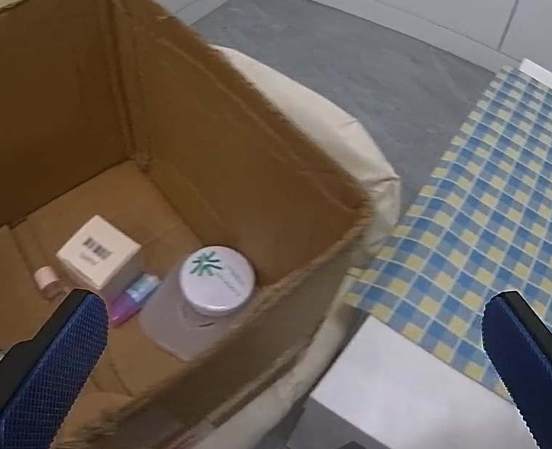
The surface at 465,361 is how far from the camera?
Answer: 316 millimetres
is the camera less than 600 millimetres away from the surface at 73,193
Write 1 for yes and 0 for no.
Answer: 1
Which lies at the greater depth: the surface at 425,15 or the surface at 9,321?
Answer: The surface at 425,15
